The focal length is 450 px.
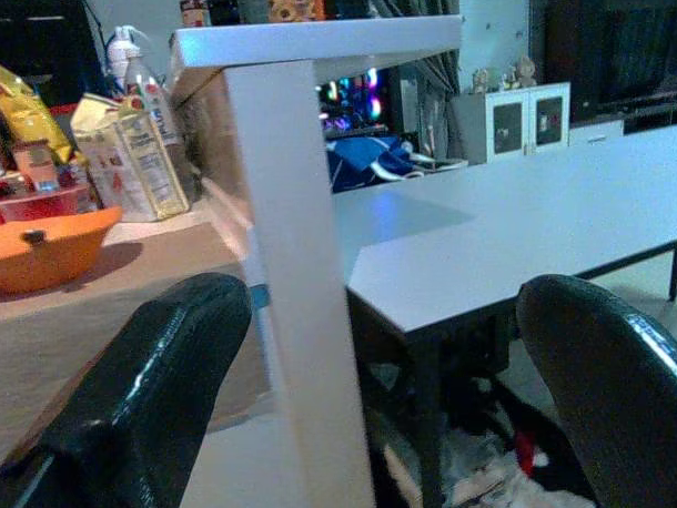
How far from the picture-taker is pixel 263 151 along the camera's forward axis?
1.558ft

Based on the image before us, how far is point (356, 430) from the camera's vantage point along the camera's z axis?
0.61 m

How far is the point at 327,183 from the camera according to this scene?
1.671 feet

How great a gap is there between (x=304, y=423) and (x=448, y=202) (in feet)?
1.60

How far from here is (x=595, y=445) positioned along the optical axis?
7.6 centimetres

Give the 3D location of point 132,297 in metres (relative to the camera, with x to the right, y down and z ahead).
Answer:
(-0.208, 0.044, 0.459)

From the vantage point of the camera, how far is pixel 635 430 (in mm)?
67

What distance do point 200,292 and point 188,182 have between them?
33.02 inches

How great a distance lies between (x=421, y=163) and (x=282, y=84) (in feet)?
2.73

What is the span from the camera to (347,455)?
61.9 centimetres

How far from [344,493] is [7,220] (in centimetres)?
63.1

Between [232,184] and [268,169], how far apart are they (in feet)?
0.38

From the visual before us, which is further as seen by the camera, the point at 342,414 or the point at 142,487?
the point at 342,414

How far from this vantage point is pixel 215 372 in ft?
0.28

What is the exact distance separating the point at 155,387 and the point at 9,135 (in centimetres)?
90.2

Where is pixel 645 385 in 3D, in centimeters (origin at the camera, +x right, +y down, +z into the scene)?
(4.5, 1.9, 6.5)

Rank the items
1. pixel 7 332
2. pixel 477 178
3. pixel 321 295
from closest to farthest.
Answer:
pixel 7 332 < pixel 321 295 < pixel 477 178

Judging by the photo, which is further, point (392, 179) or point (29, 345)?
point (392, 179)

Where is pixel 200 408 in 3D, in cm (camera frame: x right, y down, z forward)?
(-2.4, 2.7, 7.9)

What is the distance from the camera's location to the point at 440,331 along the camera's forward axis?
0.46 meters

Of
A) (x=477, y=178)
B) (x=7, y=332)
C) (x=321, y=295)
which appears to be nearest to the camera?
(x=7, y=332)

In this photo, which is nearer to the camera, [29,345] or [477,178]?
[29,345]

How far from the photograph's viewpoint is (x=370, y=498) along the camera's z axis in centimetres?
65.5
